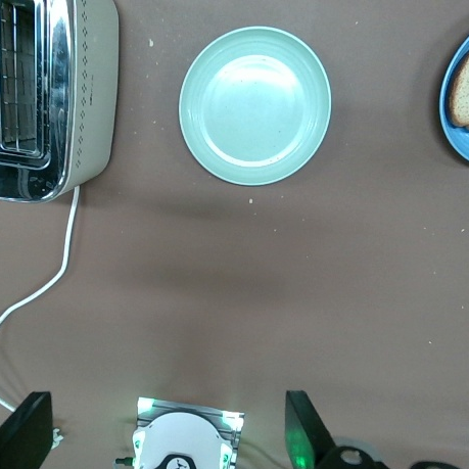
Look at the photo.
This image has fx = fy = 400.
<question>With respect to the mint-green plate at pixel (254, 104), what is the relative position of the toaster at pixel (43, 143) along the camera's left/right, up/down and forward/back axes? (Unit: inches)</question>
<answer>9.2 inches left / 3.5 inches down / 5.3 inches back</answer>
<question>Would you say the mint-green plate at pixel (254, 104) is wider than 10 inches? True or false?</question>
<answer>False</answer>
